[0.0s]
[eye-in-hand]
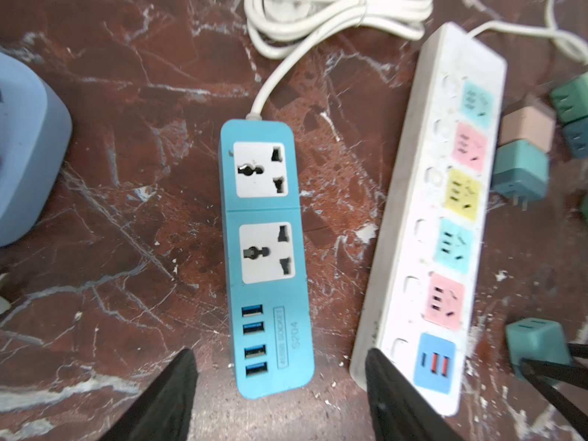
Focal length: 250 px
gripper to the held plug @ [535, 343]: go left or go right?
Right
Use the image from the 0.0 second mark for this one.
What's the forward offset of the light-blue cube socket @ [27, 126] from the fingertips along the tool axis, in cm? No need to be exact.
8 centimetres
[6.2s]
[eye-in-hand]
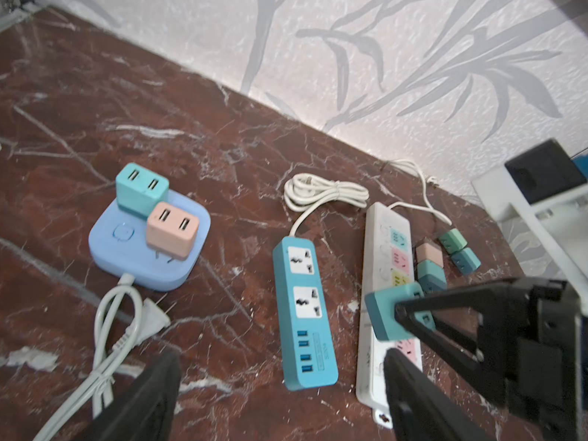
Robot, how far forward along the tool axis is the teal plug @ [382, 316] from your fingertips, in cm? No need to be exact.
10 centimetres
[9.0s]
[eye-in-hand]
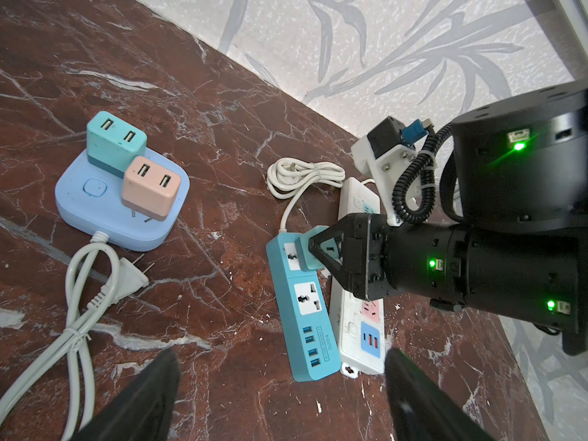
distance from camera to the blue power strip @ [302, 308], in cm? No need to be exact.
29 centimetres
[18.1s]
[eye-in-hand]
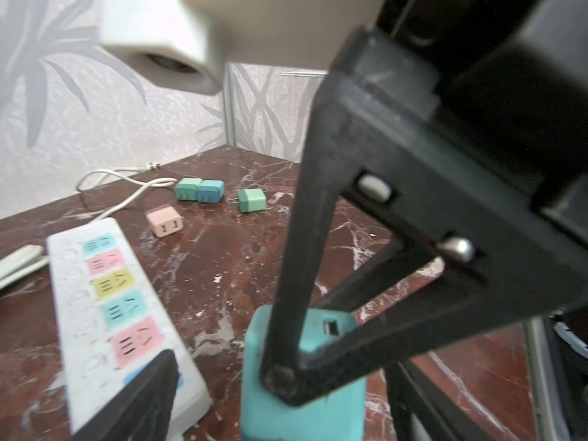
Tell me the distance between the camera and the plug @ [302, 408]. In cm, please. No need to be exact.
8 centimetres
